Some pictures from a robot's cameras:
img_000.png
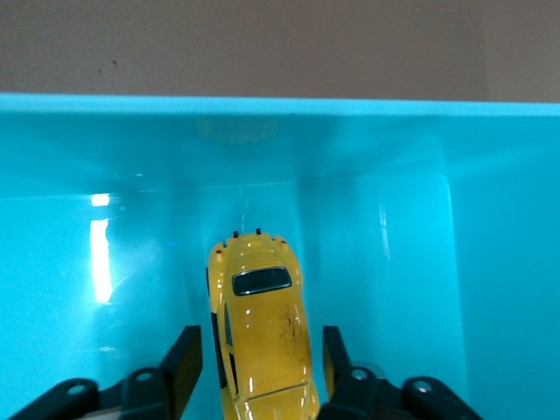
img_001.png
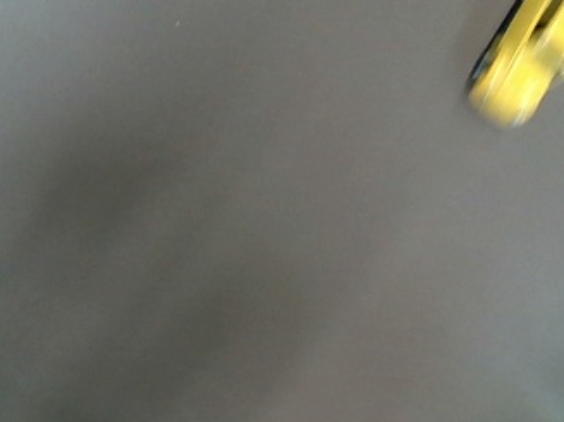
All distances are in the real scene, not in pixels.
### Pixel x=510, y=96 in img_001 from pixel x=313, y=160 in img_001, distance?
Measured point to point, pixel x=510, y=96 in img_001 and pixel x=313, y=160 in img_001 are 134mm apart.

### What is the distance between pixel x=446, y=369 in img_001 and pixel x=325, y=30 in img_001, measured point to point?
The 3D distance between pixel x=446, y=369 in img_001 and pixel x=325, y=30 in img_001 comes to 265mm.

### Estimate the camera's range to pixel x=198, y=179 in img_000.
The distance from the camera to pixel x=198, y=179 in img_000 is 156mm.

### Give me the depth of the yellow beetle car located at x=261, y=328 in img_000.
The camera's distance to the yellow beetle car located at x=261, y=328 in img_000 comes out to 138mm.

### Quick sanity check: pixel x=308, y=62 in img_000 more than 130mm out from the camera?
Yes

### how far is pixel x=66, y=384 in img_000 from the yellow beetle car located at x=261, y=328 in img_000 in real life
The distance of the yellow beetle car located at x=261, y=328 in img_000 from pixel x=66, y=384 in img_000 is about 68mm.

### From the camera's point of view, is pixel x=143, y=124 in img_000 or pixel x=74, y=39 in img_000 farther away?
Of the pair pixel x=74, y=39 in img_000 and pixel x=143, y=124 in img_000, the one farther out is pixel x=74, y=39 in img_000.

